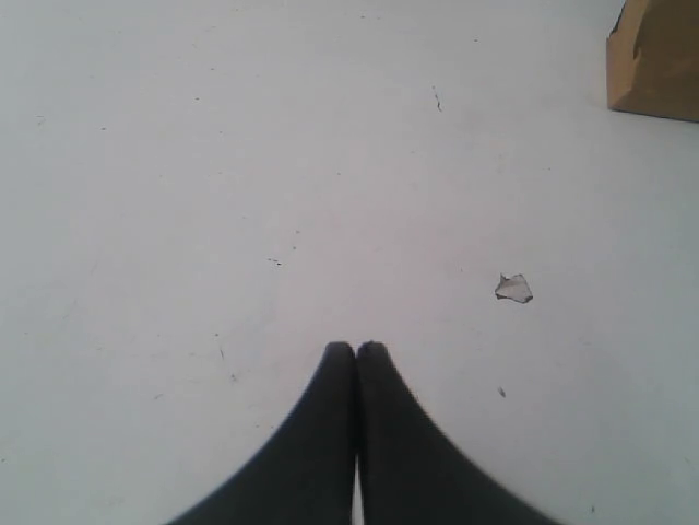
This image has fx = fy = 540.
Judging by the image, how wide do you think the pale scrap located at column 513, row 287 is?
0.019 meters

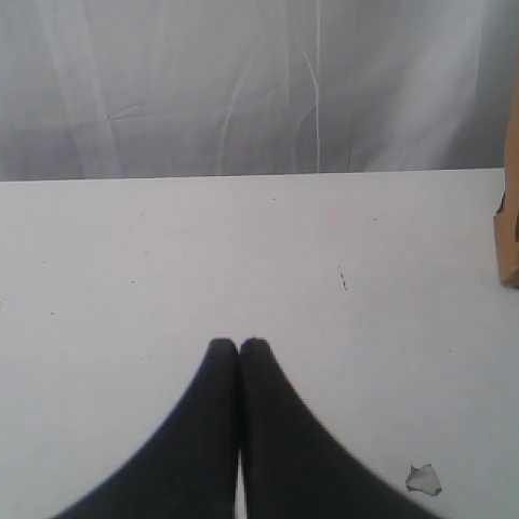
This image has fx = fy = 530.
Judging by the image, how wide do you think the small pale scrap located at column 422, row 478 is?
0.020 meters

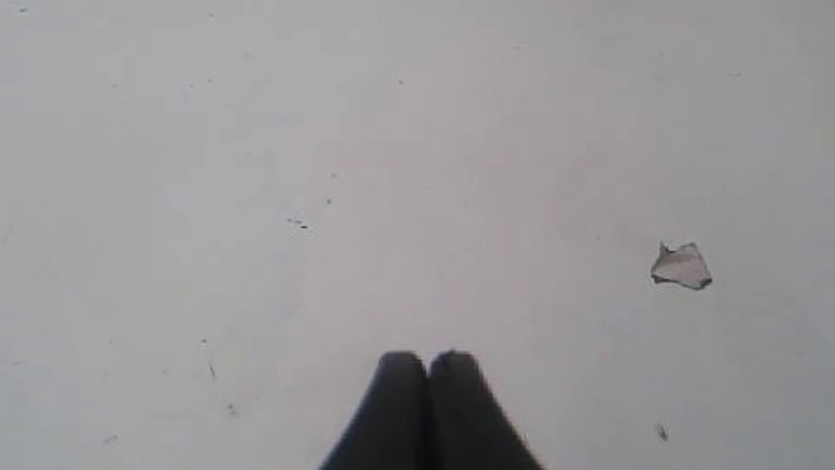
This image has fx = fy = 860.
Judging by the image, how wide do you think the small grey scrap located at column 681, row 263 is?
0.018 meters

